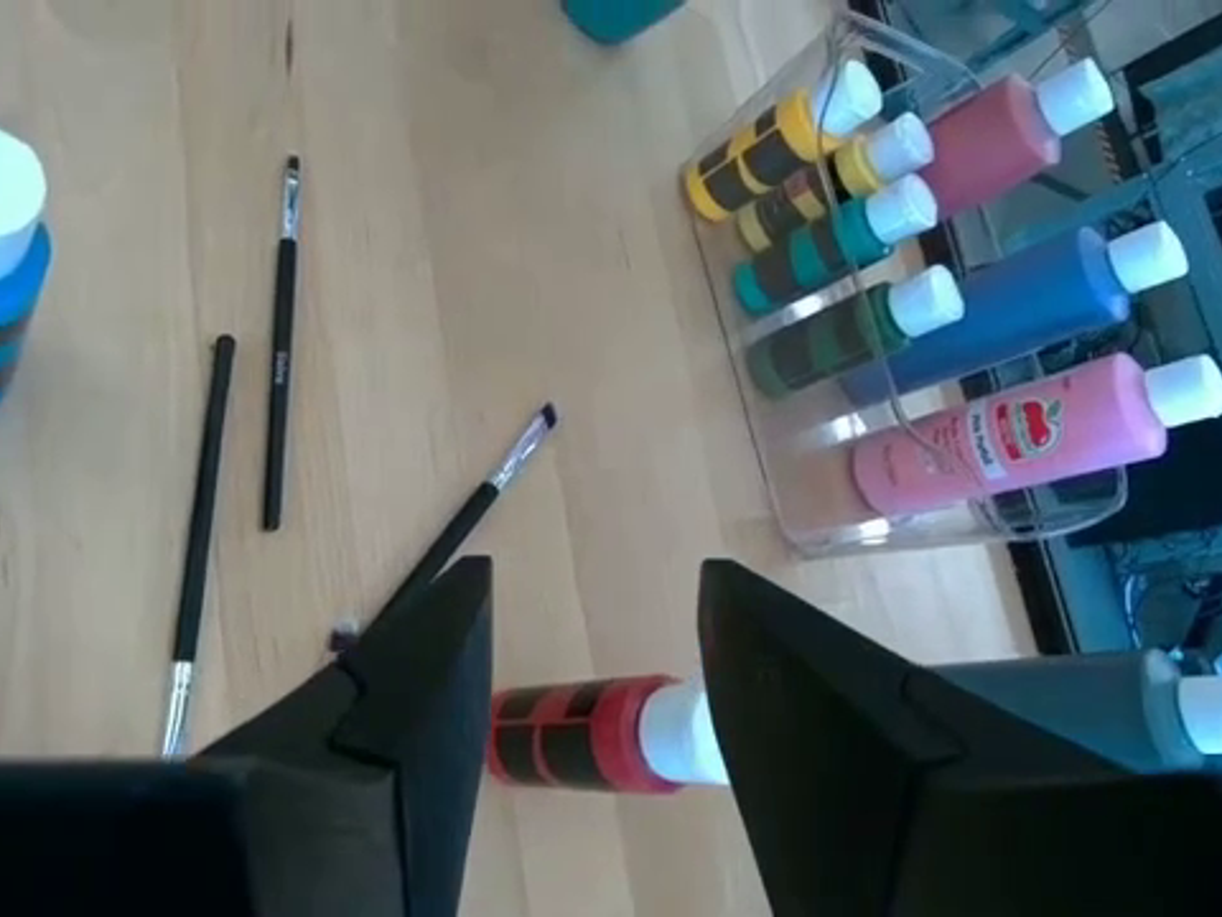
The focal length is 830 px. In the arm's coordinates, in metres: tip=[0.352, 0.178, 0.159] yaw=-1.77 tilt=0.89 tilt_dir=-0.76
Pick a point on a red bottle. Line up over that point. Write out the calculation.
Red bottle: pixel (584, 732)
Going straight down, the gripper lands at: (238, 688)
Gap right in the picture ≈ 0.088 m
Gap up in the picture ≈ -0.012 m
Picture right, in the arm's axes = (cos(yaw), sin(yaw)) = (cos(-1.77), sin(-1.77)) = (-0.198, -0.980)
Picture up, in the arm's axes = (-sin(yaw), cos(yaw)) = (0.980, -0.198)
Move = gap right × picture right + gap up × picture up = 0.088 × (-0.198, -0.980) + (-0.012) × (0.980, -0.198) = (-0.029, -0.084) m
Target = tip + move = (0.352, 0.178) + (-0.029, -0.084) = (0.323, 0.094) m
Length of the move = √((-0.029)² + (-0.084)²) = 0.089 m
Already lined up (within 0.02 m)? 0.089 ≥ 0.02, so no
